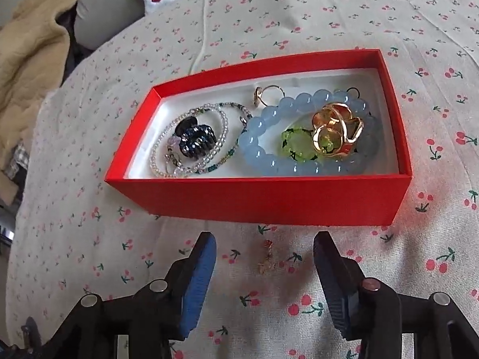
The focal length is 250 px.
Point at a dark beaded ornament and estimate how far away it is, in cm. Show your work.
Location: (196, 138)
Opposite edges: (179, 145), (212, 128)
Size in the image = sqrt((212 - 179)**2 + (145 - 128)**2) = 37 px
True size ~ 2.3 cm
Depth = focal length * true size / size in the image = 250 * 2.3 / 37 = 15.5 cm
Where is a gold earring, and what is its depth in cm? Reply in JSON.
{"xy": [258, 91], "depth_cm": 15.8}
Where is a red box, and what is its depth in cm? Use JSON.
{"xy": [323, 200], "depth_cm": 11.0}
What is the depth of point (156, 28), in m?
0.353
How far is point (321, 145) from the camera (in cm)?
12.3
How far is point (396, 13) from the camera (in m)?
0.234
